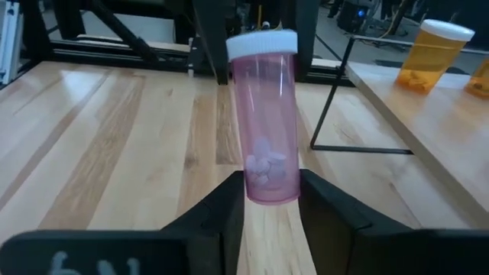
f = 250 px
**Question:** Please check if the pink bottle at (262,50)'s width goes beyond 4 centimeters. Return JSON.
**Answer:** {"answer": false}

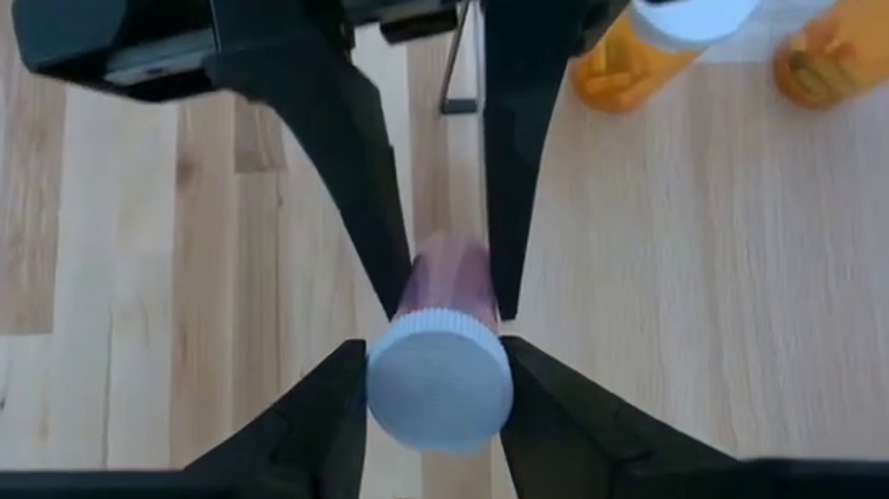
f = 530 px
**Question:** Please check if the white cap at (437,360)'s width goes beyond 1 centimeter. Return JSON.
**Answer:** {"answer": true}

